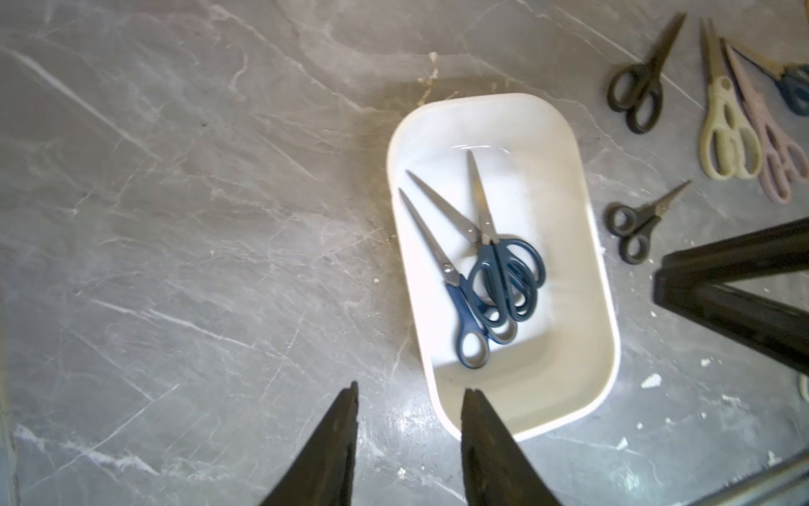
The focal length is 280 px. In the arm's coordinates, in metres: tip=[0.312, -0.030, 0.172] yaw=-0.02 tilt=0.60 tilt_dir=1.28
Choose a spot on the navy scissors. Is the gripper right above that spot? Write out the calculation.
Navy scissors: pixel (464, 297)
Spot straight below the gripper: (373, 324)
Error right in the picture ~ 0.088 m
Error up in the picture ~ 0.022 m
Picture right, in the arm's axes = (cos(yaw), sin(yaw)) = (cos(-0.02), sin(-0.02)) = (1.000, -0.020)
Picture up, in the arm's axes = (-sin(yaw), cos(yaw)) = (0.020, 1.000)
Move = error right * picture right + error up * picture up = 0.088 * (1.000, -0.020) + 0.022 * (0.020, 1.000) = (0.088, 0.020) m
New position = tip + move = (0.312, -0.030) + (0.088, 0.020) = (0.400, -0.010) m
Distance to move = sqrt(0.088**2 + 0.020**2) = 0.090 m
Lined up (within 0.02 m)? 0.090 >= 0.02, so no
